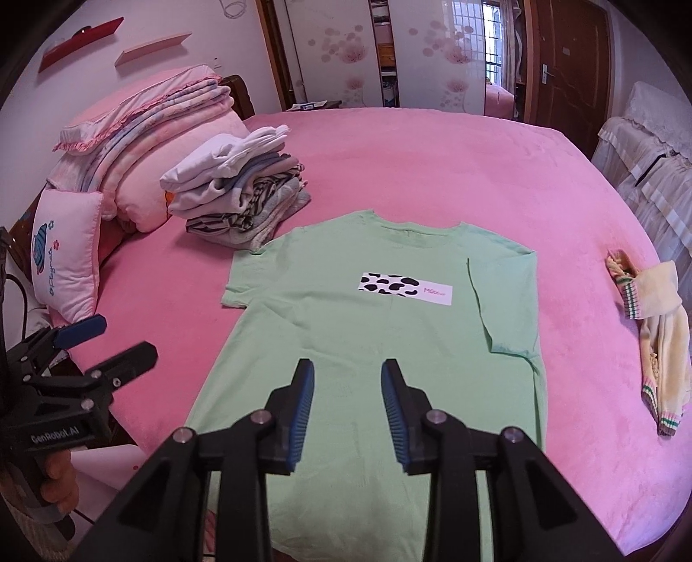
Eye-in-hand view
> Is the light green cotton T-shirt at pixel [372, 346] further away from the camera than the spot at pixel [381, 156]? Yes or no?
No.
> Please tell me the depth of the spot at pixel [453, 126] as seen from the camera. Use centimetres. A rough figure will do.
90 centimetres.
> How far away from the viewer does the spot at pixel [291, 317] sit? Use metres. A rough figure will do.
0.38 metres.
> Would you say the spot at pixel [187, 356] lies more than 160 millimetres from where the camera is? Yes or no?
Yes.
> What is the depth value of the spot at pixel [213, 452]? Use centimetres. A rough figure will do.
6 centimetres.
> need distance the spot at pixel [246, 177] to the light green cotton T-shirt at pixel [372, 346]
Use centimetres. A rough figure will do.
36 centimetres.
